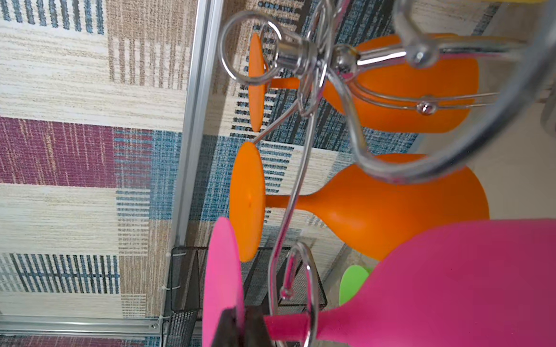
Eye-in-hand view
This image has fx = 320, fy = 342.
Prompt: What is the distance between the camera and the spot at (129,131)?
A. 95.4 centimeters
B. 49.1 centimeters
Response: B

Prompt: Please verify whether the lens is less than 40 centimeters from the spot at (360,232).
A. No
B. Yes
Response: B

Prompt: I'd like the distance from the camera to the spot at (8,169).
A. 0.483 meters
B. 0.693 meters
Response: A

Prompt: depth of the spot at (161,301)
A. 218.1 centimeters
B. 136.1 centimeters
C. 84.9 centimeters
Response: C

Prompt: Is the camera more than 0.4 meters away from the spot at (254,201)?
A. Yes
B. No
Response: B

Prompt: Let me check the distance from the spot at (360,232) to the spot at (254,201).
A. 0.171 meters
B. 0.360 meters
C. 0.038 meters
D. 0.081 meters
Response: D

